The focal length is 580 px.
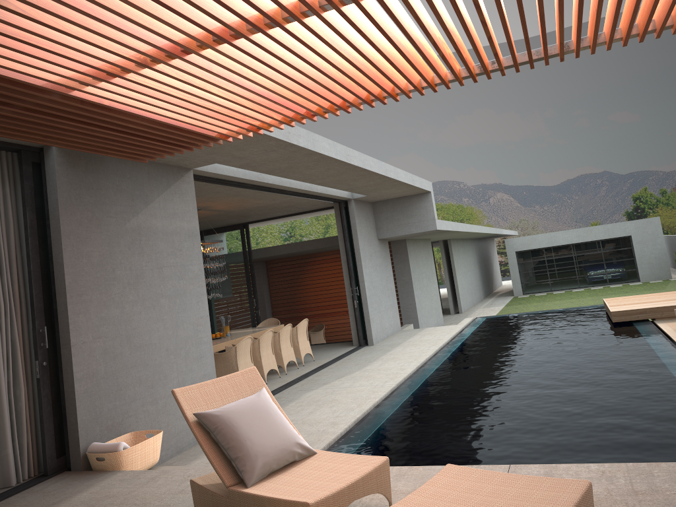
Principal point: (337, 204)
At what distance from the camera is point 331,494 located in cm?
305

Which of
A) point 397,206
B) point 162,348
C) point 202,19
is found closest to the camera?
point 202,19

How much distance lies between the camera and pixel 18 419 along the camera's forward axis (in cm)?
510

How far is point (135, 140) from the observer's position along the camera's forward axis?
513 centimetres

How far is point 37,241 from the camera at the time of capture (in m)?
5.36

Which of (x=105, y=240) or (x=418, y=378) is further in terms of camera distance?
(x=418, y=378)

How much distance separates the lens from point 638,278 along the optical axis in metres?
26.4

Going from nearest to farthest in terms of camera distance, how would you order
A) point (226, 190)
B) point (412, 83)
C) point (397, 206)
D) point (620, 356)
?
1. point (412, 83)
2. point (620, 356)
3. point (226, 190)
4. point (397, 206)

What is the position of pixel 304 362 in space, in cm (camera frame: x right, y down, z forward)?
(-66, 312, 1150)

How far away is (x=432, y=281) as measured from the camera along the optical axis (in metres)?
19.1

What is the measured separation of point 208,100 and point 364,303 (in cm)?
926

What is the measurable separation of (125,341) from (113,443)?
3.52 ft

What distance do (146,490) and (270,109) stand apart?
306 cm

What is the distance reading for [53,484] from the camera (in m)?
4.85

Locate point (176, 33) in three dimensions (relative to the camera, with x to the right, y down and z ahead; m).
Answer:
(-0.89, -0.94, 3.21)

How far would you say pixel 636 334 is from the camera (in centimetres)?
966

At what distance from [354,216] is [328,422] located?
6.71 metres

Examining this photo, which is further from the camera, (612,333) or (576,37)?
(612,333)

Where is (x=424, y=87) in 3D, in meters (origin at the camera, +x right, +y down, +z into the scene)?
(0.71, -0.97, 4.84)

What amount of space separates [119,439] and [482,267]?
26704mm

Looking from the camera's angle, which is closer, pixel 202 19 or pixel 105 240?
pixel 202 19

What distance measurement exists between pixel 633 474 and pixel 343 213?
9.84 metres

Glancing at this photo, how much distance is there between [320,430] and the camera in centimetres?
647
